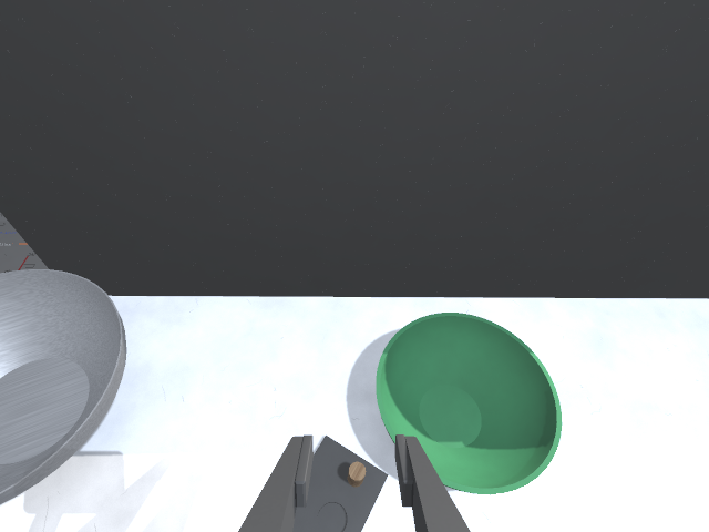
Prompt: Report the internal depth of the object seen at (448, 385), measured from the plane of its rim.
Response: 0.066 m

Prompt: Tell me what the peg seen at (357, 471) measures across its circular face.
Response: 0.015 m

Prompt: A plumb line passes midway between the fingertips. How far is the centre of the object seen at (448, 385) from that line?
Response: 0.166 m

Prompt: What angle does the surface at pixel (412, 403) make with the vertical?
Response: 48°

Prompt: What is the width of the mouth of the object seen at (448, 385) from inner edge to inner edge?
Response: 0.162 m

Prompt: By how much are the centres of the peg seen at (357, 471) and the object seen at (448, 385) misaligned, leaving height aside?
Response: 0.118 m

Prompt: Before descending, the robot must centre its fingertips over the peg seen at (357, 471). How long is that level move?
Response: 0.057 m

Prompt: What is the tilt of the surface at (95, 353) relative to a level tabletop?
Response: 39°

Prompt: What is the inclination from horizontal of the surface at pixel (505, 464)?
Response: 53°

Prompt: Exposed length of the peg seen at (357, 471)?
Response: 0.027 m

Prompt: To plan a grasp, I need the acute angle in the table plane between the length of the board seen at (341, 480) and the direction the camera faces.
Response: 26°

